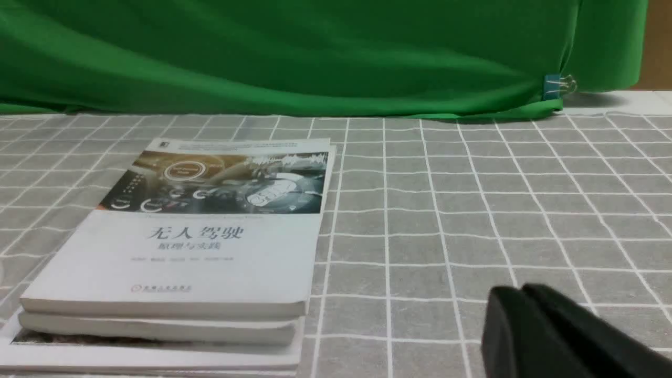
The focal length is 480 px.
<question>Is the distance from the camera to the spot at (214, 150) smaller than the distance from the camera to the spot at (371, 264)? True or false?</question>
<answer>False</answer>
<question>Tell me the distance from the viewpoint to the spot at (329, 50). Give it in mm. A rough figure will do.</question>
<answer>602 mm</answer>
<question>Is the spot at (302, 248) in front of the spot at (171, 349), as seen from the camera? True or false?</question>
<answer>False</answer>
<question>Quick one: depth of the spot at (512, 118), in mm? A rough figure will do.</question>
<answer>602 mm</answer>
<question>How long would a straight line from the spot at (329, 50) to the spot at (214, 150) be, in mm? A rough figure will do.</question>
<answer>207 mm</answer>
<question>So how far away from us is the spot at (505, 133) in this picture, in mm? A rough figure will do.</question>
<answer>564 mm</answer>
